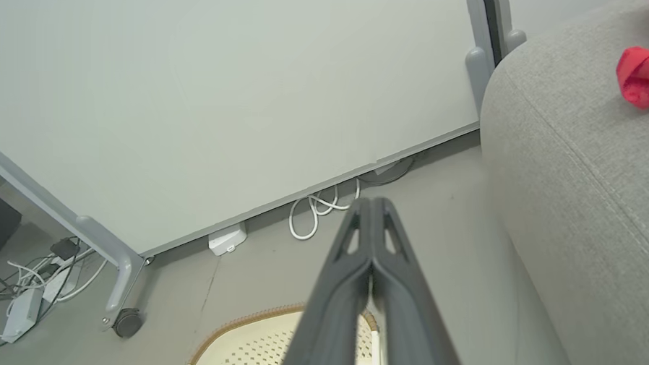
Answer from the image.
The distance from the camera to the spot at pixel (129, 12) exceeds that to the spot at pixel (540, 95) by 304 mm.
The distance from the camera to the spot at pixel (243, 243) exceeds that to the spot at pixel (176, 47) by 286 mm.
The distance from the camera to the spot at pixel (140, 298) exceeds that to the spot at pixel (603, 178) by 739 mm.
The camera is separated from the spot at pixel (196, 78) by 680 mm.
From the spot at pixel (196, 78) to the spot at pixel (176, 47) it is 59 mm.
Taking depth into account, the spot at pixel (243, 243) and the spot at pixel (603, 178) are 832 mm apart.
